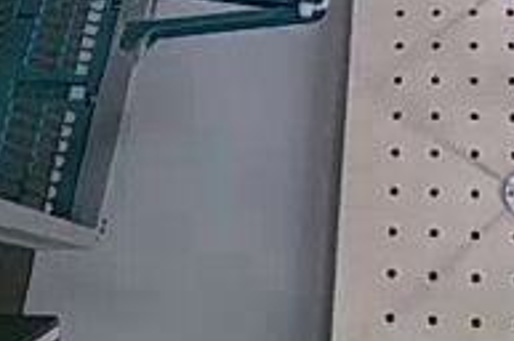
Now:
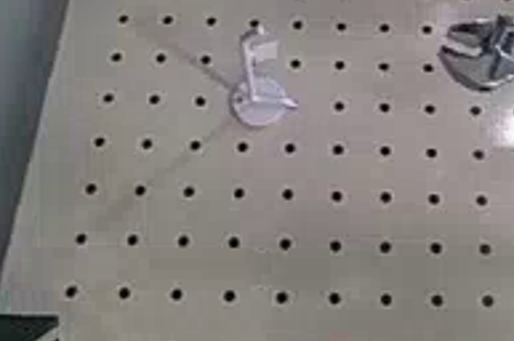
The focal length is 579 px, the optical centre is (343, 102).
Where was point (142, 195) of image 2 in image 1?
[435, 280]
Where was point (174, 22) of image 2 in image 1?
[441, 118]
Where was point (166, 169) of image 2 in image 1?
[453, 256]
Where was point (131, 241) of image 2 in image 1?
[432, 321]
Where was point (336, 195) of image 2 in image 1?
out of view
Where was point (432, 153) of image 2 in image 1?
out of view
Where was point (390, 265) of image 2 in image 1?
out of view
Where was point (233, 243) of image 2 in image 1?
out of view
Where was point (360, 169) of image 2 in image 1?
out of view
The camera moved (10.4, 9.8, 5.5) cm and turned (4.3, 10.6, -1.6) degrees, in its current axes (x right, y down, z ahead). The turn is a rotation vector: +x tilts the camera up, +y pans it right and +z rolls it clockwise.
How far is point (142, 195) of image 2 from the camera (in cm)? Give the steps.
Same point in image 1: (435, 280)
Lens distortion: small
Corrected for the turn = (435, 280) rotated by (-4.3, -10.6, 1.6) degrees = (322, 328)
Shift in x = 322 - 142 = 180 px
Pixels from centre = 322 - 343 = -21 px
Depth = (focal length * move right - pixels from centre * move ahead) / shift = (579 * 10.4 - (-21) * 5.5) / 180 = (6021.6 - (-115.5)) / 180 = 6137.1 / 180 = 34.1 cm
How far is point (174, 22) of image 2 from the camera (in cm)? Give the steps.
Same point in image 1: (441, 118)
Lens distortion: small
Corrected for the turn = (441, 118) rotated by (-4.3, -10.6, 1.6) degrees = (332, 162)
Shift in x = 332 - 174 = 158 px
Pixels from centre = 332 - 343 = -11 px
Depth = (focal length * move right - pixels from centre * move ahead) / shift = (579 * 10.4 - (-11) * 5.5) / 158 = (6021.6 - (-60.5)) / 158 = 6082.1 / 158 = 38.5 cm
